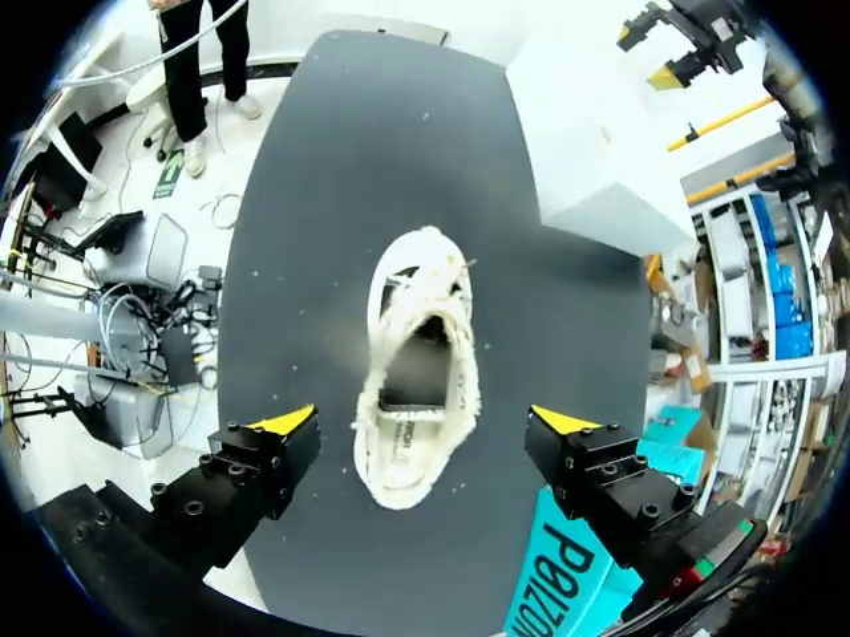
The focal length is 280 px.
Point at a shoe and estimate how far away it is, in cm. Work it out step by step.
Location: (420, 398)
Opposite edges: (371, 363), (477, 375)
Size in the image = sqrt((477 - 371)**2 + (375 - 363)**2) = 107 px
True size ~ 7.6 cm
Distance = focal length * true size / size in the image = 280 * 7.6 / 107 = 19.9 cm
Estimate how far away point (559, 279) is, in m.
0.36
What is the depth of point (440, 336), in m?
0.23
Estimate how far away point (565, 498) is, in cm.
6.6
